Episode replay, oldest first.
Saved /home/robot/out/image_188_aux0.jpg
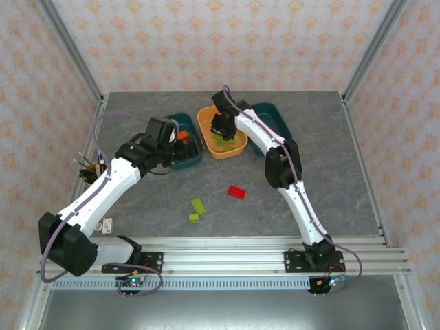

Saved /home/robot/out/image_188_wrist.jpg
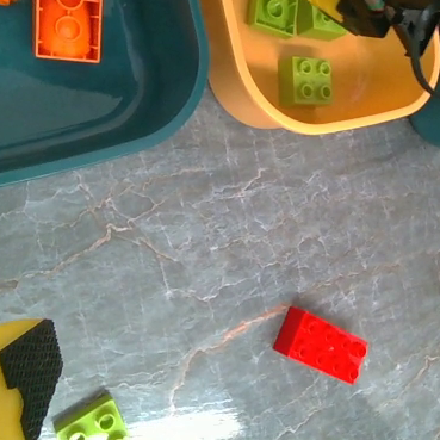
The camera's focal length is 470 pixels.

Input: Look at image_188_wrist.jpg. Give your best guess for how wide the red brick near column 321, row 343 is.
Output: ~32 mm
